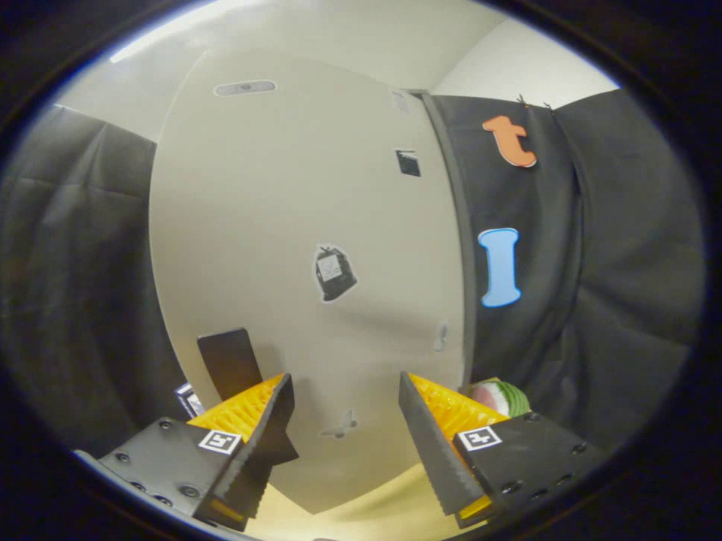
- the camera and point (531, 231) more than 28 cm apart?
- yes
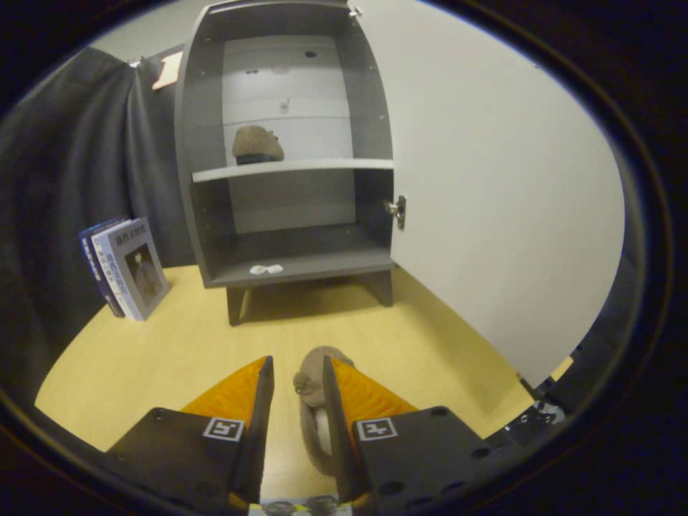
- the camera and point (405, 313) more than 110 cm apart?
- no
